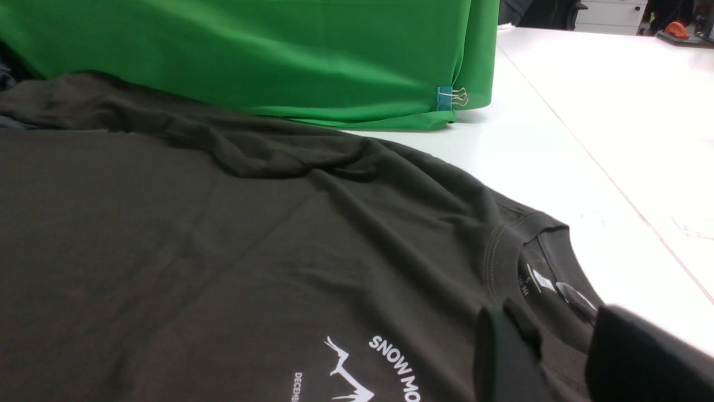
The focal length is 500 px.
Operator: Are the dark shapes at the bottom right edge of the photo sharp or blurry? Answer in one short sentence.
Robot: They are blurry and out of focus.
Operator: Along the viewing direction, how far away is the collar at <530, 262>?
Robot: 38.4 centimetres.
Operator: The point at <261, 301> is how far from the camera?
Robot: 34.7 centimetres.
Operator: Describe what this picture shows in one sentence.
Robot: A dark shirt with white printing lies spread on a white table in front of a hanging green cloth, with dark, blurry gripper fingers at the bottom right.
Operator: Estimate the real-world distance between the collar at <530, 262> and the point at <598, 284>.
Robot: 4.9 centimetres.
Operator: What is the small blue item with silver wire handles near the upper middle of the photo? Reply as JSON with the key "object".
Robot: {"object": "binder clip"}
